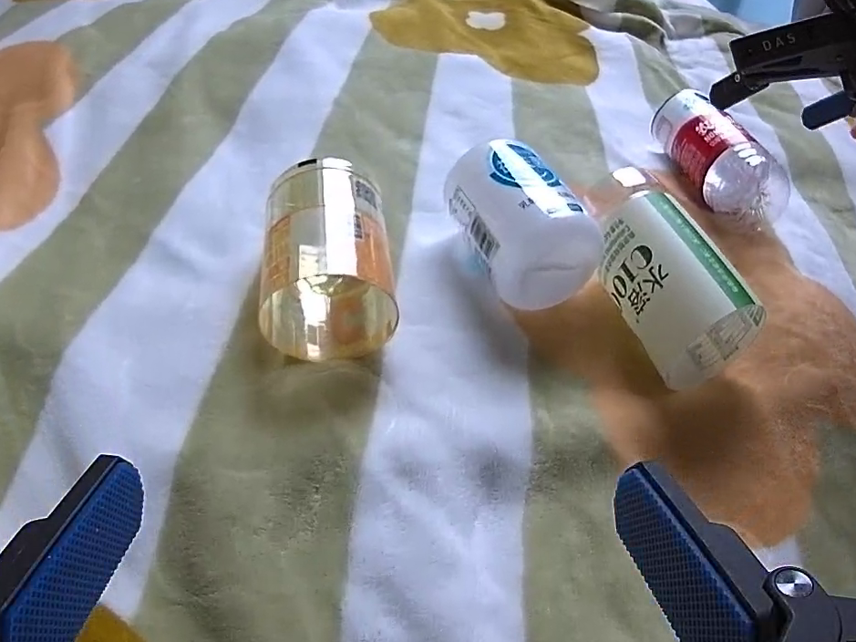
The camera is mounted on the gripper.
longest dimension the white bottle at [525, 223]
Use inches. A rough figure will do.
About 4 inches, I think.
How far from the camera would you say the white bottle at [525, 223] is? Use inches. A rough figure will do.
The camera is 10 inches from the white bottle at [525, 223].
